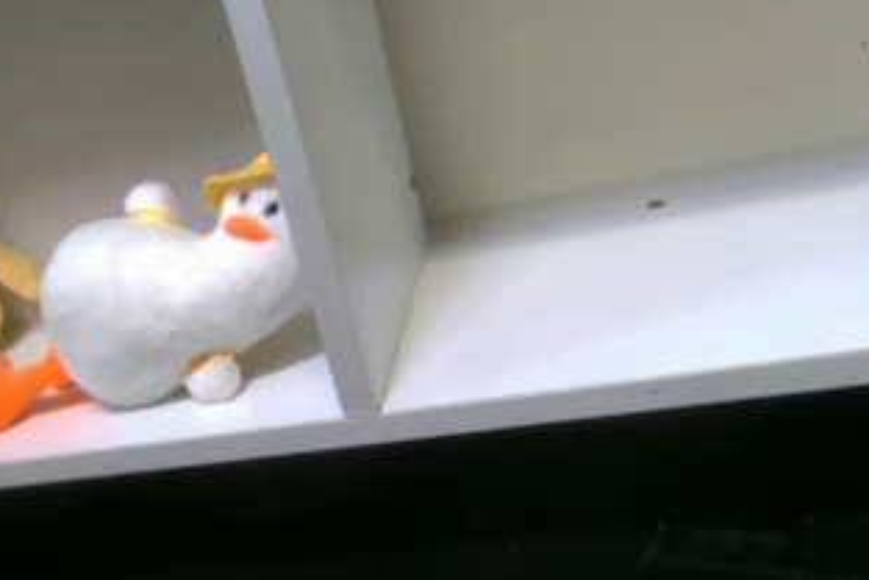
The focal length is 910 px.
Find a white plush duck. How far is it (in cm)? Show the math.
Position in the image: (162, 292)
Edges: (101, 222), (143, 401)
Apparent span = sqrt((143 - 101)^2 + (401 - 222)^2) = 184 px
True span ≈ 6.5 cm
Depth = focal length * true span / apparent span = 910 * 6.5 / 184 = 32.1 cm
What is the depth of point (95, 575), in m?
0.394
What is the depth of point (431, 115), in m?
0.378
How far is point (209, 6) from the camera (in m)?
0.361
